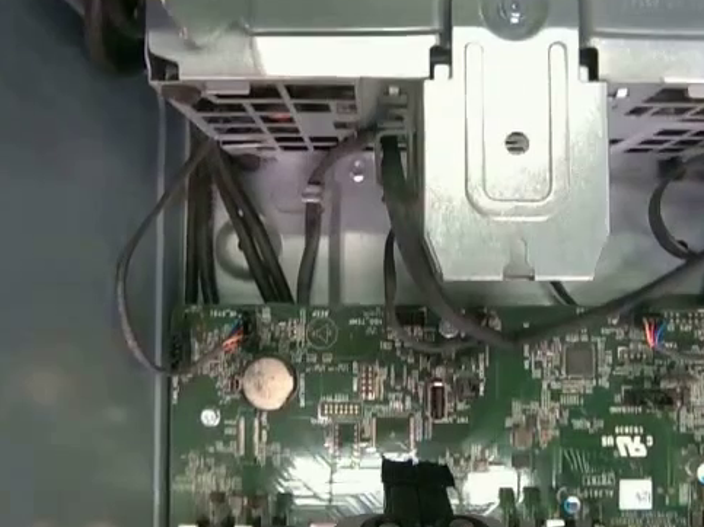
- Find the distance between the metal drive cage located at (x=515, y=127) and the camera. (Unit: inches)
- Close to 5.8 in.
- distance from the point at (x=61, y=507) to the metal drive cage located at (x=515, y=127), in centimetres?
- They're about 15.7 cm apart.
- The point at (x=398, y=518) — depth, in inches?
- Depth: 4.6 in.
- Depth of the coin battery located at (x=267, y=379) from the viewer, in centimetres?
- 22.5 cm or so.
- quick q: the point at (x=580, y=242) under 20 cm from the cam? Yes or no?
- yes
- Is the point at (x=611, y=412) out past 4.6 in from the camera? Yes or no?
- yes
